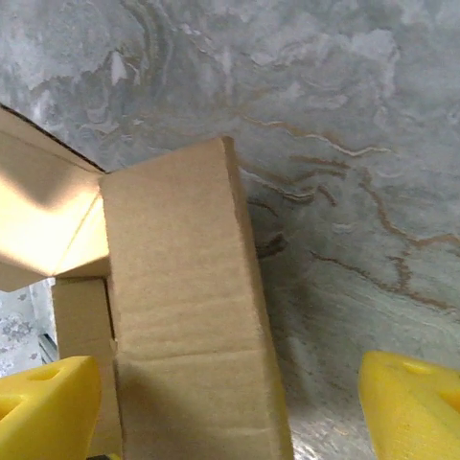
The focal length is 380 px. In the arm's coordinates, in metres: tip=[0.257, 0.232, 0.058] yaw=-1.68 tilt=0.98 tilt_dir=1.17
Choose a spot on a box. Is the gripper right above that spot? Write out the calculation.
Box: pixel (146, 244)
Spot straight below the gripper: (229, 372)
Gap right in the picture: about -0.020 m
Gap up in the picture: about 0.031 m
Picture right, in the arm's axes = (cos(yaw), sin(yaw)) = (cos(-1.68), sin(-1.68)) = (-0.109, -0.994)
Picture up, in the arm's axes = (-sin(yaw), cos(yaw)) = (0.994, -0.109)
Move = gap right * picture right + gap up * picture up = -0.020 * (-0.109, -0.994) + 0.031 * (0.994, -0.109) = (0.033, 0.017) m
Target = tip + move = (0.257, 0.232) + (0.033, 0.017) = (0.290, 0.249) m
Distance to move = sqrt(0.033^2 + 0.017^2) = 0.037 m
Lined up (within 0.02 m)? 0.037 >= 0.02, so no
